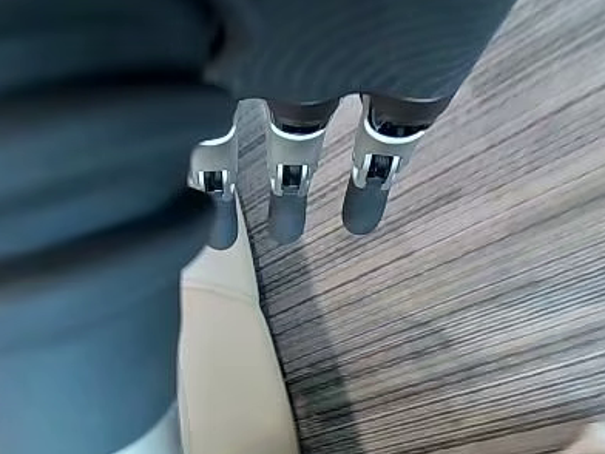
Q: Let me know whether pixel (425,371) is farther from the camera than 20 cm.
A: yep
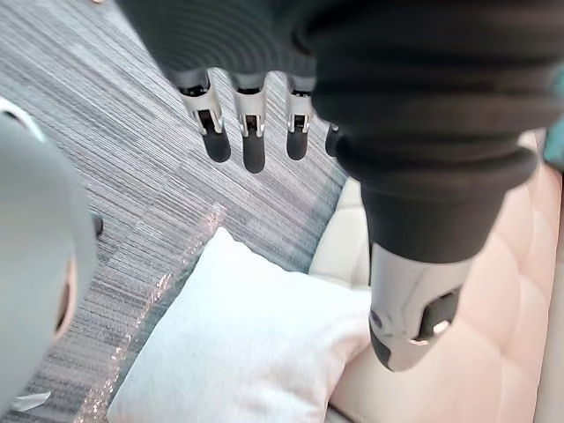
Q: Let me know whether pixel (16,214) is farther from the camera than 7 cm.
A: yep
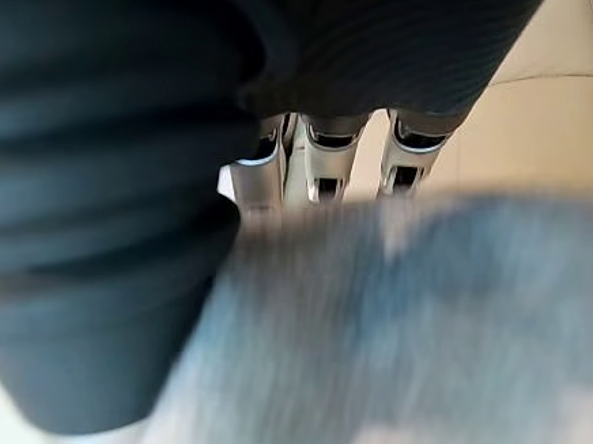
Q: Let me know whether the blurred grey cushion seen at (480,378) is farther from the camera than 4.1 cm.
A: yep
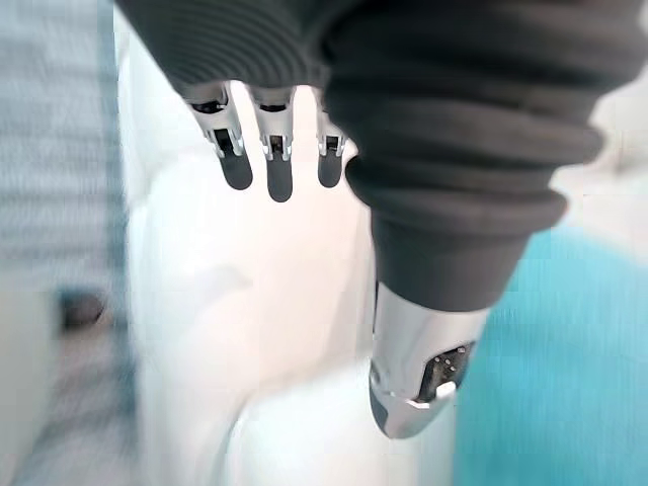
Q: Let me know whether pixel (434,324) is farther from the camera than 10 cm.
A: nope
